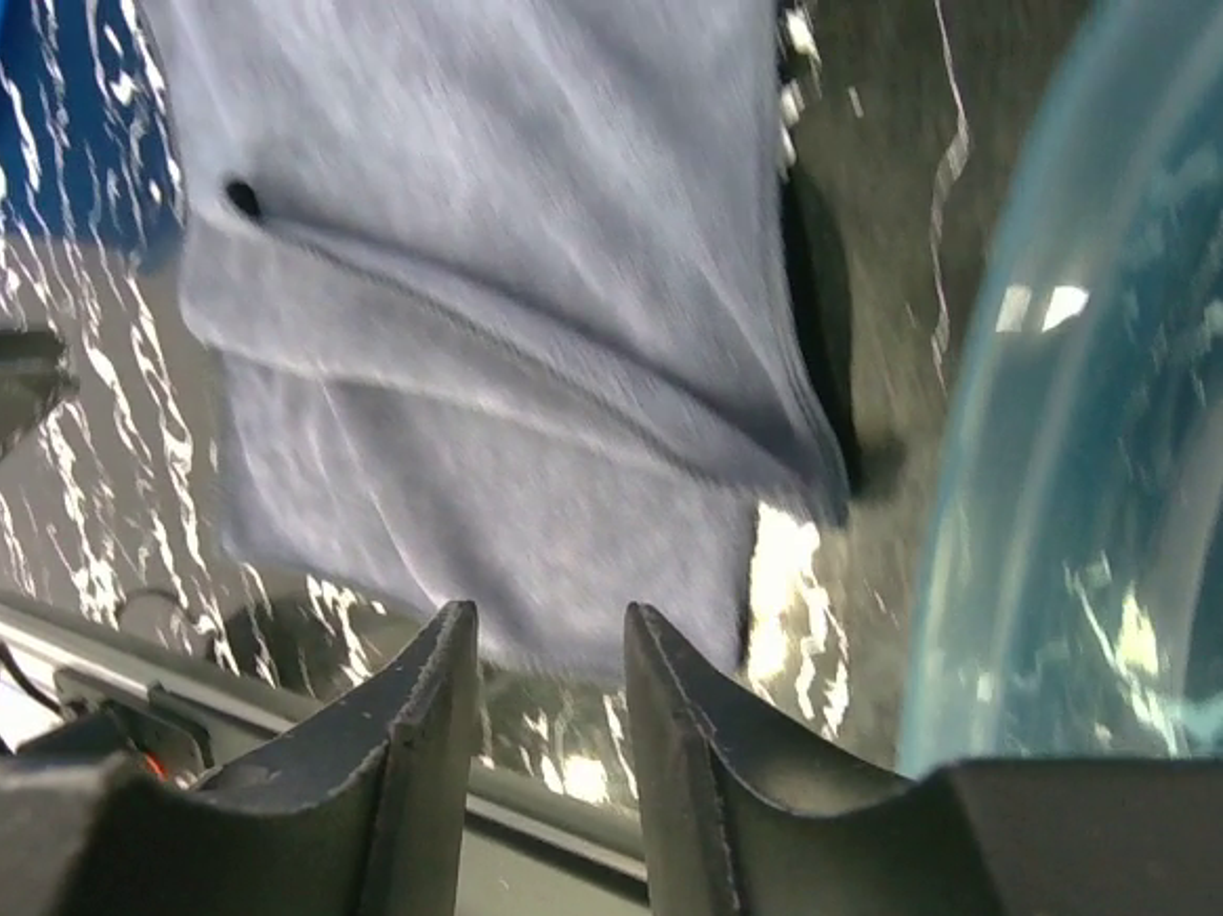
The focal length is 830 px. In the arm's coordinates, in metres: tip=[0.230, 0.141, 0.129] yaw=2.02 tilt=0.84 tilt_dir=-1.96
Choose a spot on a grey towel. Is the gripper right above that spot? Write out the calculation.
Grey towel: pixel (482, 272)
Where the gripper would land: (796, 485)
Gap right in the image ~ -0.118 m
Gap up in the image ~ 0.060 m
Image right, in the arm's axes = (cos(yaw), sin(yaw)) = (cos(2.02), sin(2.02)) = (-0.434, 0.901)
Image up, in the arm's axes = (-sin(yaw), cos(yaw)) = (-0.901, -0.434)
Move = gap right * image right + gap up * image up = -0.118 * (-0.434, 0.901) + 0.060 * (-0.901, -0.434) = (-0.003, -0.132) m
New position = tip + move = (0.230, 0.141) + (-0.003, -0.132) = (0.227, 0.009) m
Distance to move = sqrt((-0.003)**2 + (-0.132)**2) = 0.132 m
Lined up (within 0.02 m)? 0.132 >= 0.02, so no
